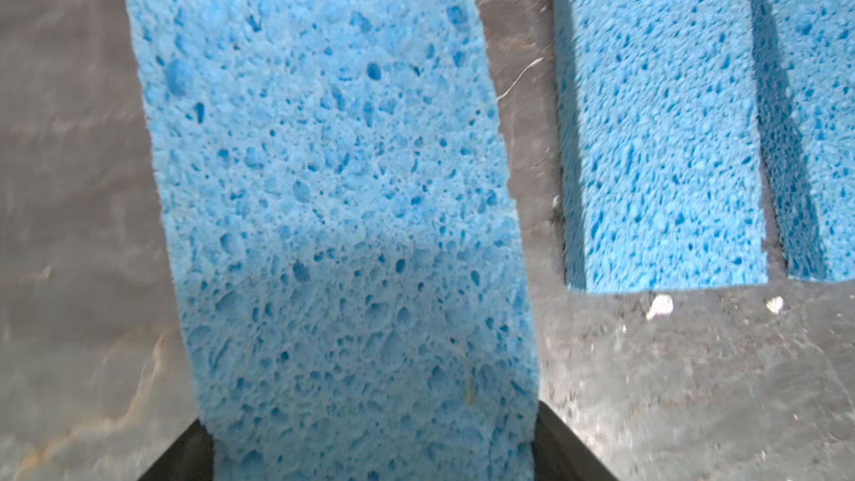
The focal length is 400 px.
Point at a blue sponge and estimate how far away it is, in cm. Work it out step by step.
Pixel: (342, 227)
Endpoints: (172, 272), (515, 212)
Size in the image = sqrt((515 - 172)**2 + (272 - 212)**2) = 348 px
Physical size ~ 7.2 cm
Depth = focal length * physical size / size in the image = 400 * 7.2 / 348 = 8.3 cm
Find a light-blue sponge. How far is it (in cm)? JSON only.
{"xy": [851, 29], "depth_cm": 16.4}
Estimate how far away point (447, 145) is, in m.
0.084
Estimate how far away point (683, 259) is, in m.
0.158
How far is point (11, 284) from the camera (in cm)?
15.9
